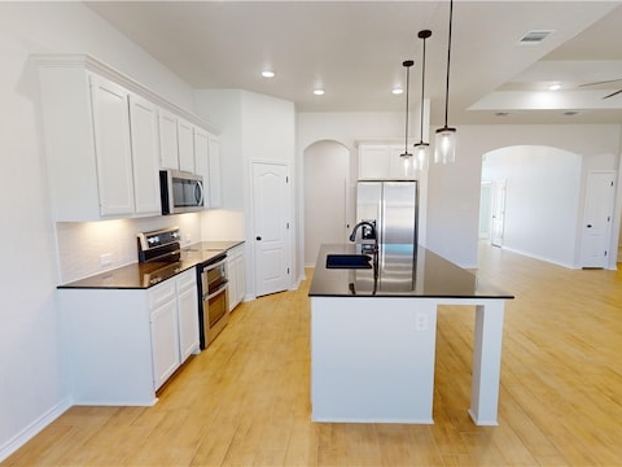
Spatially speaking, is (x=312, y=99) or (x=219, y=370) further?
(x=312, y=99)

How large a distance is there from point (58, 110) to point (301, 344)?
2.78m

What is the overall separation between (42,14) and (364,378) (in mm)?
3251

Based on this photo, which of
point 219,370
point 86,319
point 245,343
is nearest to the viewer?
point 86,319

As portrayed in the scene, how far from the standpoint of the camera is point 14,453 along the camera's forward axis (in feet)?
6.64

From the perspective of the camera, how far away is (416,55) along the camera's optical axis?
11.3 ft

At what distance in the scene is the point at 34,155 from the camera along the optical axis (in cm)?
222

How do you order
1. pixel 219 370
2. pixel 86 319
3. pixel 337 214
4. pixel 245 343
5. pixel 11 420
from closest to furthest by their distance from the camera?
pixel 11 420 < pixel 86 319 < pixel 219 370 < pixel 245 343 < pixel 337 214

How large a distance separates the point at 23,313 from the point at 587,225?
349 inches

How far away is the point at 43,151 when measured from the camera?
2280 mm

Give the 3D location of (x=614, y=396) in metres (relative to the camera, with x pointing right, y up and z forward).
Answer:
(2.34, -1.25, 2.41)

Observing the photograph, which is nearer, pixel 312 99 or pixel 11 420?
pixel 11 420

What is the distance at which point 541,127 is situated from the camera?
656 centimetres

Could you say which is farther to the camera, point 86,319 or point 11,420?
point 86,319

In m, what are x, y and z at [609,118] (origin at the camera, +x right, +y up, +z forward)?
(5.76, 2.20, 6.03)

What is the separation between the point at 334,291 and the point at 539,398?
183 centimetres

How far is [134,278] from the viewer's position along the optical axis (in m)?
2.63

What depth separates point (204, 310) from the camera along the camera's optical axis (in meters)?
3.29

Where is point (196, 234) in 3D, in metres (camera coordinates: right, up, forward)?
(-1.59, -0.01, 4.66)

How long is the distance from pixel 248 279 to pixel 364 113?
11.5 ft

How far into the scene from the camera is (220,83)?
4.49 meters

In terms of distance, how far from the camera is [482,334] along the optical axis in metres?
2.07

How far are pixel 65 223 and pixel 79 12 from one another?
163 cm
